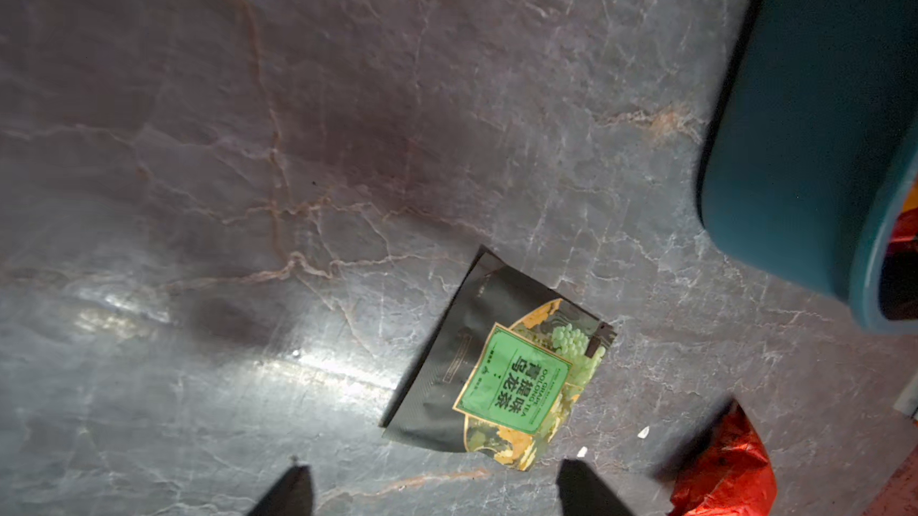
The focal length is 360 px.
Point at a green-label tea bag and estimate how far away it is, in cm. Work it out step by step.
Position in the image: (517, 347)
Edges: (456, 451), (550, 289)
Size in pixels = √((550 - 456)² + (451 - 289)²) = 187 px
True size ≈ 7.9 cm
Depth = focal length × true size / size in pixels = 360 × 7.9 / 187 = 15.2 cm
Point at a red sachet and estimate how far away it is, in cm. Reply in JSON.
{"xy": [724, 494], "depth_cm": 21.9}
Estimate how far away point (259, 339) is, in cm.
11.5
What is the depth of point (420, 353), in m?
0.141
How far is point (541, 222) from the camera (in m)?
0.141
